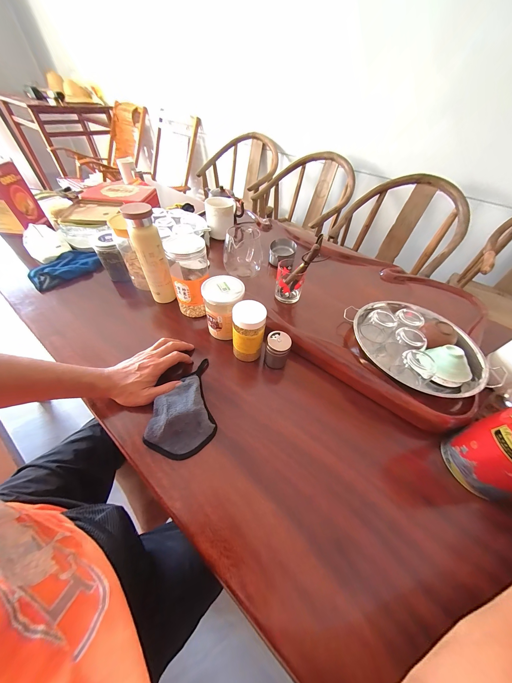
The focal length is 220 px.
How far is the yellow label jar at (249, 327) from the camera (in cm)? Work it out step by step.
Opposite edges: (249, 299), (249, 362)
Real span ≈ 12.2 cm
Apparent span = 362 - 299 = 63 px
Distance = focal length × real span / apparent span = 220 × 12.2 / 63 = 42.6 cm
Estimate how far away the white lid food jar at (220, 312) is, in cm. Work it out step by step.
Opposite edges: (222, 275), (222, 340)
Real span ≈ 13.8 cm
Apparent span = 340 - 275 = 65 px
Distance = focal length × real span / apparent span = 220 × 13.8 / 65 = 46.7 cm
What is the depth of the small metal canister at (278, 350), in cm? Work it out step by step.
Opposite edges: (281, 331), (273, 369)
Real span ≈ 7.8 cm
Apparent span = √((281 - 273)² + (369 - 331)²) = 39 px
Distance = focal length × real span / apparent span = 220 × 7.8 / 39 = 44.0 cm
